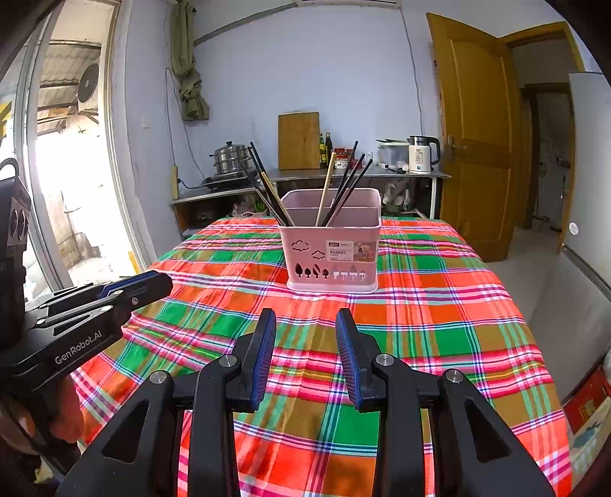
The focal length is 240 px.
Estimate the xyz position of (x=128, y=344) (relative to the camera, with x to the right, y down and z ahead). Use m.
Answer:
(-0.270, 0.135, 0.268)

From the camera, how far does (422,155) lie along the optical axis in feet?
3.880

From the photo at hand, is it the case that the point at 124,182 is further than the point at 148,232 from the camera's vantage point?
No

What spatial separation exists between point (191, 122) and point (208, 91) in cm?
30.1

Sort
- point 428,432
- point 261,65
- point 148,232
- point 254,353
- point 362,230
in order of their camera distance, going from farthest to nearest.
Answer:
1. point 261,65
2. point 148,232
3. point 362,230
4. point 428,432
5. point 254,353

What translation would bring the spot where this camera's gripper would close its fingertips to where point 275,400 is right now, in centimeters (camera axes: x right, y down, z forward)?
(-3.0, 11.1, 7.9)

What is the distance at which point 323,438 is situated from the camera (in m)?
0.166

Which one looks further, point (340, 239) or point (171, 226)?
point (171, 226)

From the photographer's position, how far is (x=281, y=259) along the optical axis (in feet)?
1.498

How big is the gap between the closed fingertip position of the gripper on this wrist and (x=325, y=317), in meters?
0.193

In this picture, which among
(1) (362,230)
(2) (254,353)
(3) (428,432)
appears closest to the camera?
(2) (254,353)

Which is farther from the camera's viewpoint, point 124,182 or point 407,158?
point 407,158

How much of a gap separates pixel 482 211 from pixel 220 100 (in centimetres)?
222.9

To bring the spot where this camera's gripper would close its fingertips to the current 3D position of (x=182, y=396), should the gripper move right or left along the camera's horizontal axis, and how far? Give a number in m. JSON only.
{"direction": "left", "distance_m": 0.043}

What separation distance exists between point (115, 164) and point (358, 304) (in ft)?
4.847

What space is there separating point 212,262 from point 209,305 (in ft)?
0.499

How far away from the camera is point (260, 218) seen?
29.01 inches

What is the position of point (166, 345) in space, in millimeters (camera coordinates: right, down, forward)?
(-194, 126, 276)

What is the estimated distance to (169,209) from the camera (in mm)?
1405

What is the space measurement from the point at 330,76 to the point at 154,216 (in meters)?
1.598

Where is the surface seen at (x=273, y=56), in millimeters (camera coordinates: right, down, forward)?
(-231, -1553, 1316)

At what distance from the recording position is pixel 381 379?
7.1 centimetres

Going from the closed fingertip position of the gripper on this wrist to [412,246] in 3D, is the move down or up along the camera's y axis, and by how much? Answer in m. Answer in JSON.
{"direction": "up", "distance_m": 0.057}

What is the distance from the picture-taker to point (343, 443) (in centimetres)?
15.9

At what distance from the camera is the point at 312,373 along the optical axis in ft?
0.773

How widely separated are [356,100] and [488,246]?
5.197ft

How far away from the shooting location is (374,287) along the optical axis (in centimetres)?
35.8
